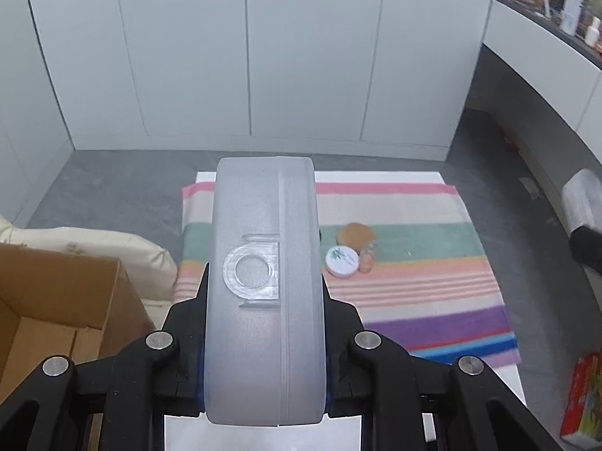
> The frosted square plastic box at (265, 286) stays put; to reach it, must the towel at (420, 258) move farther from the camera or closer to it?
closer
> With the frosted square plastic box at (265, 286) as the destination, does the open cardboard box at (8, 325) travel closer to the camera or farther from the camera?
closer
> Is the frosted square plastic box at (265, 286) thinner than 0.53 inches across?
no
